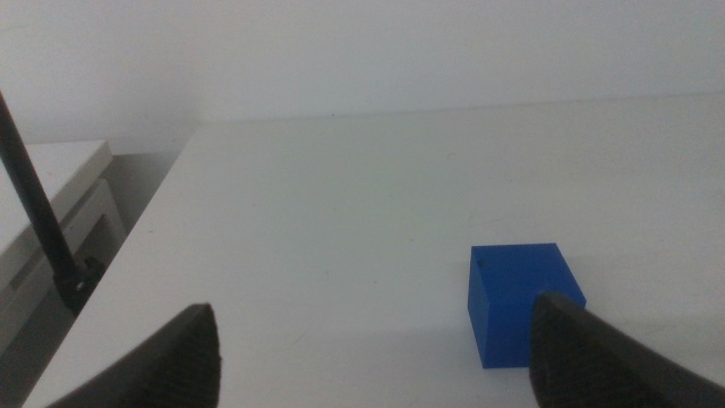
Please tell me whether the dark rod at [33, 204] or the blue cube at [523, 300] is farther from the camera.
the dark rod

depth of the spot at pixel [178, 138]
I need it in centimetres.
about 65.9 cm

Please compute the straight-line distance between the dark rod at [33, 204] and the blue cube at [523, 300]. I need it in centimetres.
about 39.0 cm

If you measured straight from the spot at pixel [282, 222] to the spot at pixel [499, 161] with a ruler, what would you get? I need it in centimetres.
about 22.7 cm

